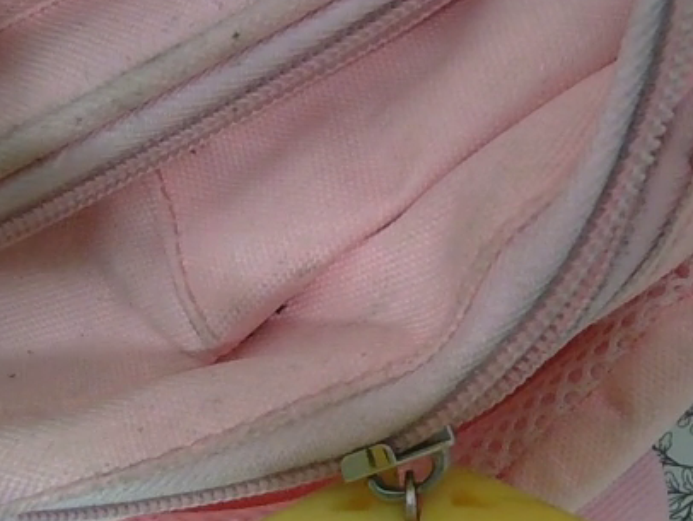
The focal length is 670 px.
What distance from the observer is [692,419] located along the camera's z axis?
13.8 centimetres

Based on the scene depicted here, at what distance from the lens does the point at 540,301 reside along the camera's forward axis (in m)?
0.092

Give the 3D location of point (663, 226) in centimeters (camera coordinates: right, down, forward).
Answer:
(4.8, -0.5, 9.7)

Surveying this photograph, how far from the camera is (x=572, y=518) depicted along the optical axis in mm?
72

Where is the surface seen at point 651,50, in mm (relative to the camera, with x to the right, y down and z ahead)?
(42, -29, 87)

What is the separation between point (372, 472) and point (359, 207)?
0.045m

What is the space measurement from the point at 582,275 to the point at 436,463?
0.108ft

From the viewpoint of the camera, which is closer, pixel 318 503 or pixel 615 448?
pixel 318 503

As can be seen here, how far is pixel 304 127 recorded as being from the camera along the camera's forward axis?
117 millimetres

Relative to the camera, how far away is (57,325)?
0.409ft

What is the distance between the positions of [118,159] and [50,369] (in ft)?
0.133

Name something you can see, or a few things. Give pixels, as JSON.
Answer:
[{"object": "metal zip slider", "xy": [396, 456]}]

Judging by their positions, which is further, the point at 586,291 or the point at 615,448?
the point at 615,448

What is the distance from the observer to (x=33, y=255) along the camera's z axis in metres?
0.124

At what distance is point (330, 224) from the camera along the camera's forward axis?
115 millimetres

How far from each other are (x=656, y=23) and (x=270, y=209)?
0.068 meters

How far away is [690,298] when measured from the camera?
0.115 metres
